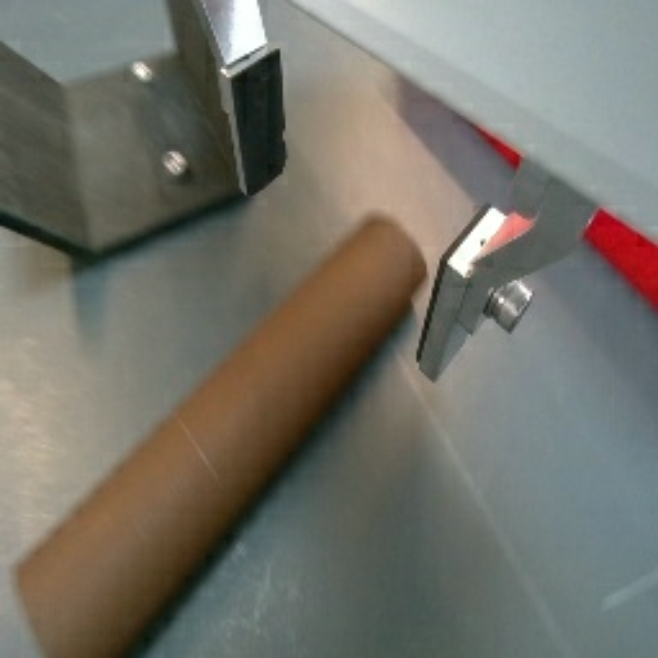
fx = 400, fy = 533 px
[INFO] more distant of the spot at (134, 456) / the spot at (314, 299): The spot at (314, 299).
[INFO] more distant of the spot at (415, 538) / the spot at (507, 194): The spot at (507, 194).
[INFO] more distant of the spot at (176, 291) / the spot at (309, 322): The spot at (176, 291).
[INFO] the spot at (427, 443) depth value: 14 centimeters.
[INFO] the spot at (134, 456) ↔ the spot at (507, 194) distance: 19 centimeters.
